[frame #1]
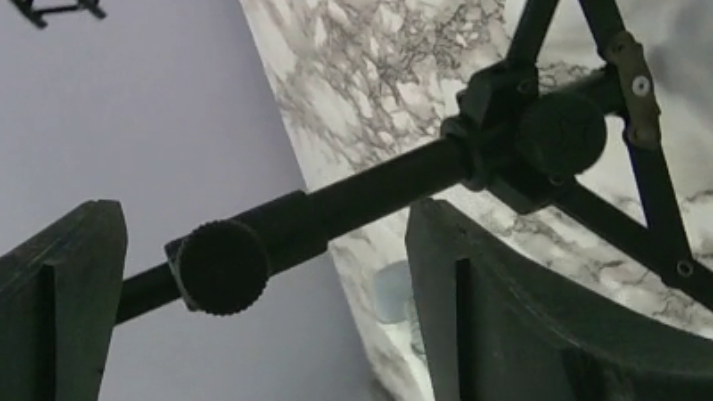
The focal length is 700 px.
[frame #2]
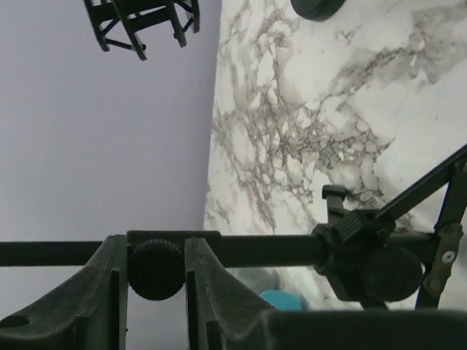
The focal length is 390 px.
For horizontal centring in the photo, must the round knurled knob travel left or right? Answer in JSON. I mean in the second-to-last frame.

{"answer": "right"}

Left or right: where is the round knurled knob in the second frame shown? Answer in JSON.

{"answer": "right"}

